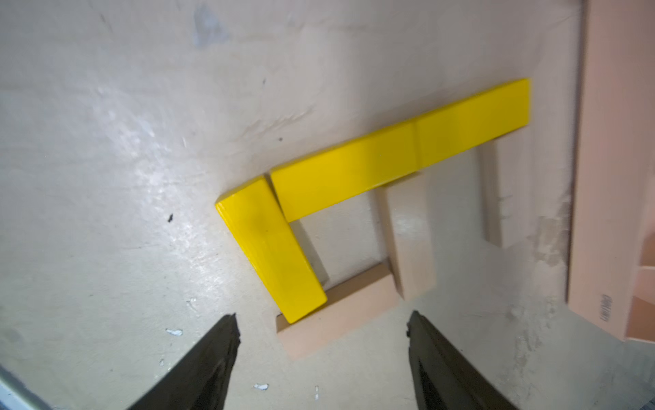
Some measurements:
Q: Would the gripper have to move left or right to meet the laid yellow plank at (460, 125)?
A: That's right.
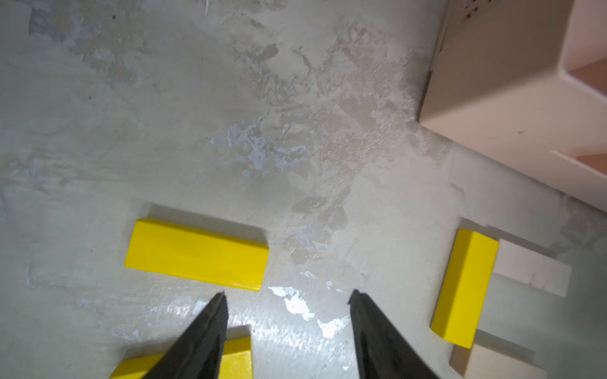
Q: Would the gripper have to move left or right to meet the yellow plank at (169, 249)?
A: That's left.
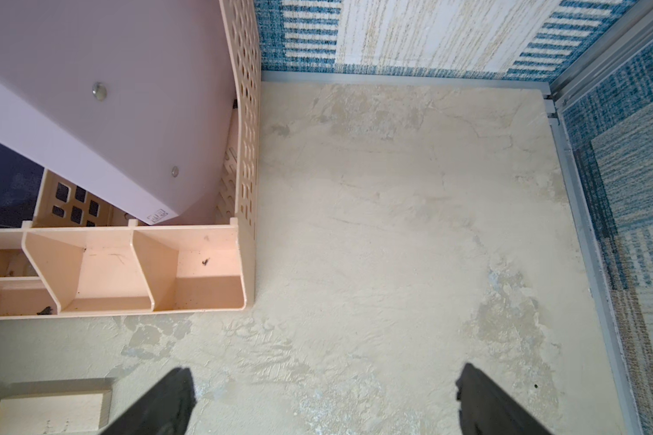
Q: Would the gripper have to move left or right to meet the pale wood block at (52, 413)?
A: That's left.
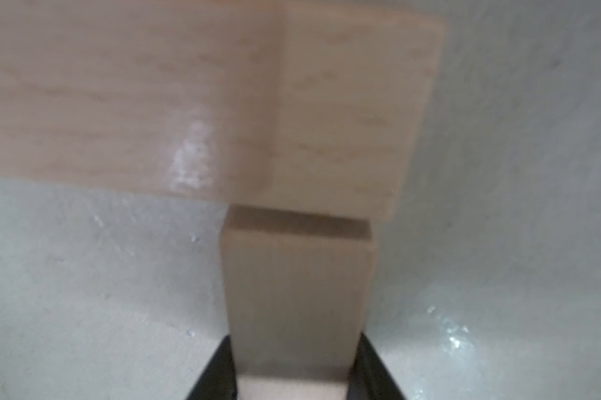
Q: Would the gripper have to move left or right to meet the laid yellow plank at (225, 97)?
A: That's left.
